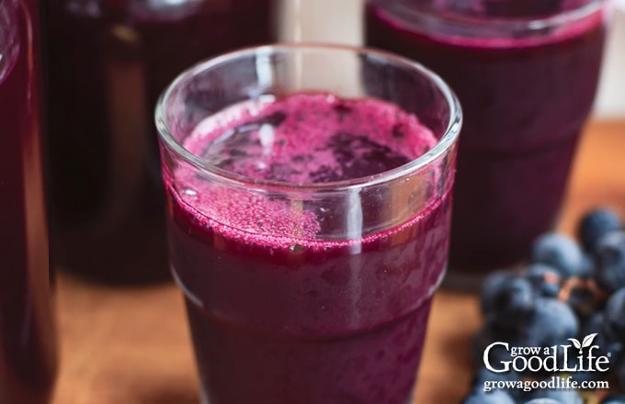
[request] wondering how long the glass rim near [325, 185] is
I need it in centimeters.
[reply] 7.8
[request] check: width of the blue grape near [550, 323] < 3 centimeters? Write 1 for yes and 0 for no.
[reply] 1
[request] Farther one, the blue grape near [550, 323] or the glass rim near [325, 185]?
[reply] blue grape
